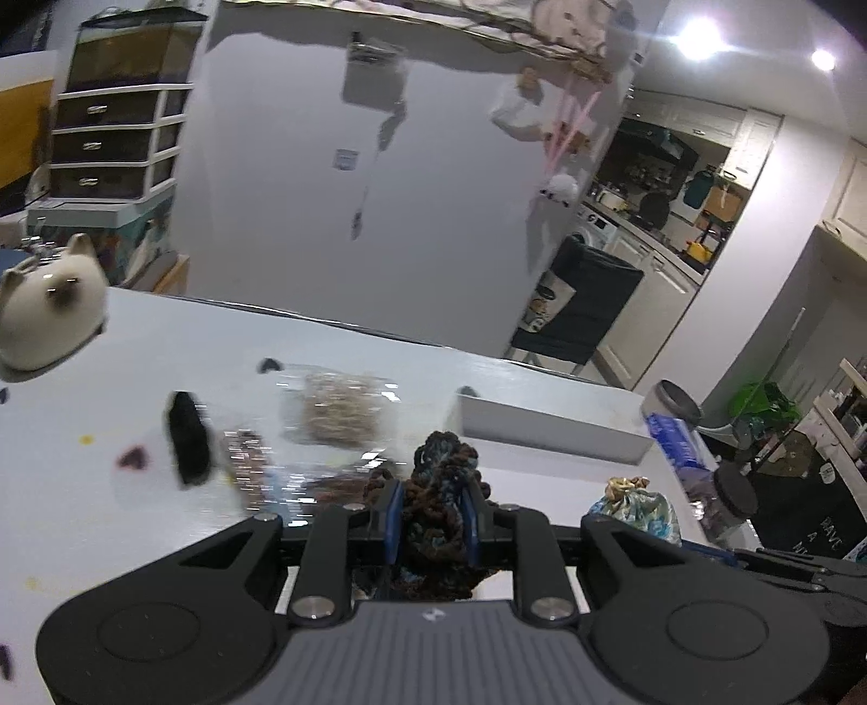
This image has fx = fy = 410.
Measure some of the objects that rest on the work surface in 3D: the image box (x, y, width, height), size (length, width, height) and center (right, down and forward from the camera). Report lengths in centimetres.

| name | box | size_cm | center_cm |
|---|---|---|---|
| clear plastic snack bag | [217, 428, 54, 85] | [10.3, 4.4, 2.3] | [-16.3, 9.5, 32.1] |
| clear plastic snack bag | [278, 366, 122, 85] | [13.3, 10.5, 3.5] | [-9.8, 4.6, 42.1] |

